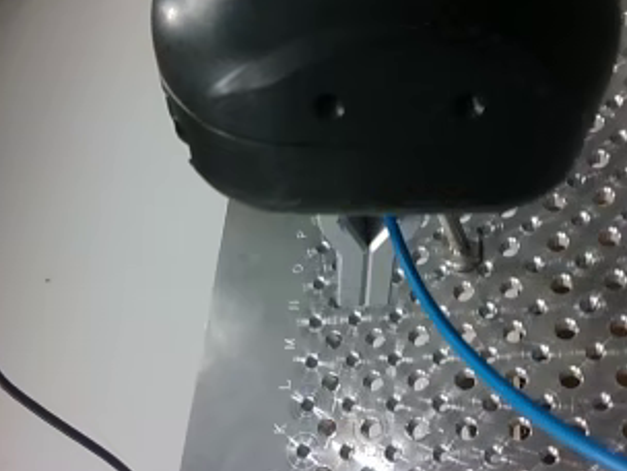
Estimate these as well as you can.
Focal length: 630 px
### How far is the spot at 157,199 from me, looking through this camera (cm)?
140.2 centimeters

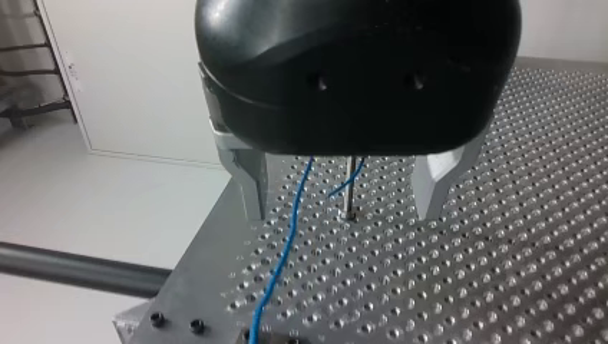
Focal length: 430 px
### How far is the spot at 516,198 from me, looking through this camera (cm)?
45.0 centimeters

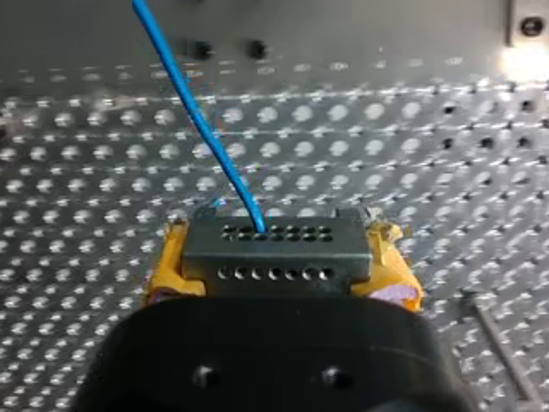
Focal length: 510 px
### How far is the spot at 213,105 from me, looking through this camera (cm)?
29.4 centimeters

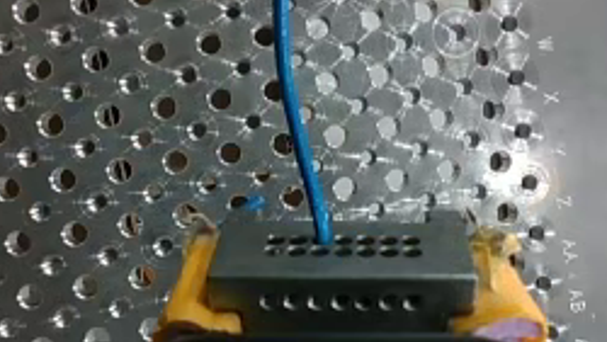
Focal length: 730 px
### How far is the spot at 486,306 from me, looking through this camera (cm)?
11.6 centimeters

